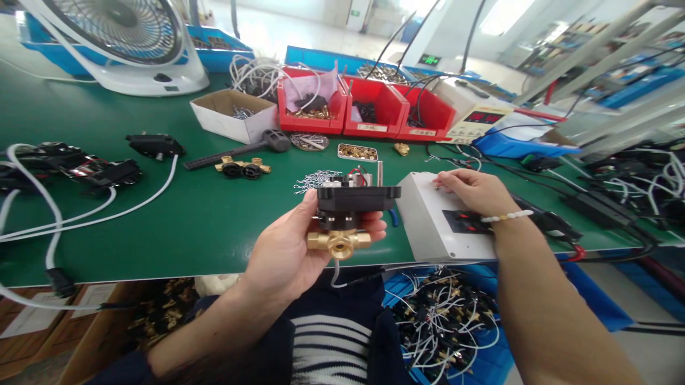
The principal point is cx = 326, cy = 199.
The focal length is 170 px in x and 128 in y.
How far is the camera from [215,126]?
0.370 meters

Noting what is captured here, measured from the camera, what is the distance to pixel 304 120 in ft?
1.352

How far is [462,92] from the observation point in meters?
0.469

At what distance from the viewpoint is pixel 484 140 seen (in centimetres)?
53.2

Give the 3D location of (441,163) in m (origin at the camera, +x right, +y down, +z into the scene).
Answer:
(0.324, -0.134, 0.477)

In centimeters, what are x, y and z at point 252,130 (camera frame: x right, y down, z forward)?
(-16.1, -19.9, 36.8)

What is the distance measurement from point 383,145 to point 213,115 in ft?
1.396

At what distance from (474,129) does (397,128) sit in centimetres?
24.5

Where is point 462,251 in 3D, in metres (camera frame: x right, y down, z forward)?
(0.182, 0.093, 0.226)

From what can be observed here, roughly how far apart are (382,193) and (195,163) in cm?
35.9

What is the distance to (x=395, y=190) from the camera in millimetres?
106

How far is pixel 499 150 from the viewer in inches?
20.54

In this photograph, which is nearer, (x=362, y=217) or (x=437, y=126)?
(x=362, y=217)

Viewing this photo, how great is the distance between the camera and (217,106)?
1.306 ft

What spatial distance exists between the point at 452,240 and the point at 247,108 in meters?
0.576

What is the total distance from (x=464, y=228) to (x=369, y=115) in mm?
543

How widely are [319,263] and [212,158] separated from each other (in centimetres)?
33.5

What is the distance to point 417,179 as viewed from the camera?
1.012 feet

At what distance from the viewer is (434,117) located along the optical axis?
1.678 feet
